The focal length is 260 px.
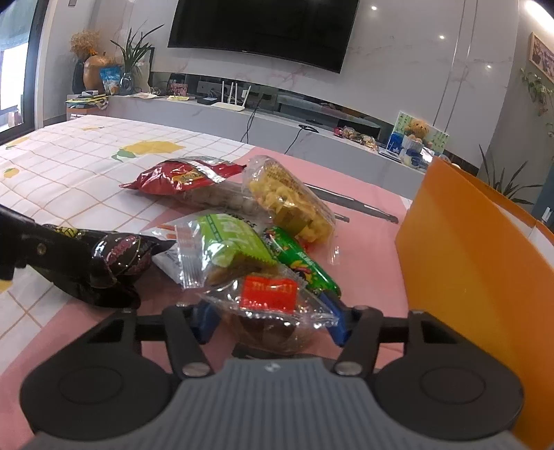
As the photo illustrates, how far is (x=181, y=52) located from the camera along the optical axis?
4.889 feet

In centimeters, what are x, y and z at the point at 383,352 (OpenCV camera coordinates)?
(7.2, 8.0, 14.9)

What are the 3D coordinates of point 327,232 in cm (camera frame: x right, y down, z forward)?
(4.4, 0.0, 21.7)

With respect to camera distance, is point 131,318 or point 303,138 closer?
point 131,318

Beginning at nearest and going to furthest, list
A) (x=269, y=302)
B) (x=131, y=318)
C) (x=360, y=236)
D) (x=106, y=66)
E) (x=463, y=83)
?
(x=131, y=318)
(x=269, y=302)
(x=360, y=236)
(x=463, y=83)
(x=106, y=66)

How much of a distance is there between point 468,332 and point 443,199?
126 millimetres

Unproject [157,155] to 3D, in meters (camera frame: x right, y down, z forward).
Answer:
(-0.181, -0.120, 0.357)

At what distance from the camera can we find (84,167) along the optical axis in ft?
0.912

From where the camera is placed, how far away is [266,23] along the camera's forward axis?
1.218 meters

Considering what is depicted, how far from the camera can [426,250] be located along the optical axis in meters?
0.203

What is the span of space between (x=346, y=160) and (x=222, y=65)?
1092 millimetres

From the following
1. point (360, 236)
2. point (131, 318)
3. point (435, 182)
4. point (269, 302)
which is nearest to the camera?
point (131, 318)

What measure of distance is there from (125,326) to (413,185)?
62.91 inches

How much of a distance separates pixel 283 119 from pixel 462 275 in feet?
5.052

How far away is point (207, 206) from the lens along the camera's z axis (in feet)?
0.782

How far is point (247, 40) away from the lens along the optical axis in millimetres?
1302

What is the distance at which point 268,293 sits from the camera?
0.102 meters

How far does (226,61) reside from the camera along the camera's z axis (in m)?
1.484

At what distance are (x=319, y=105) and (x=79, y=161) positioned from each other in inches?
62.21

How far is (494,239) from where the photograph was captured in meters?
0.113

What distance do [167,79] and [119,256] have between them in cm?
210.3

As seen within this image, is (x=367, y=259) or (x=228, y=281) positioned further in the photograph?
(x=367, y=259)

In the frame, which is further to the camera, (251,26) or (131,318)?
(251,26)
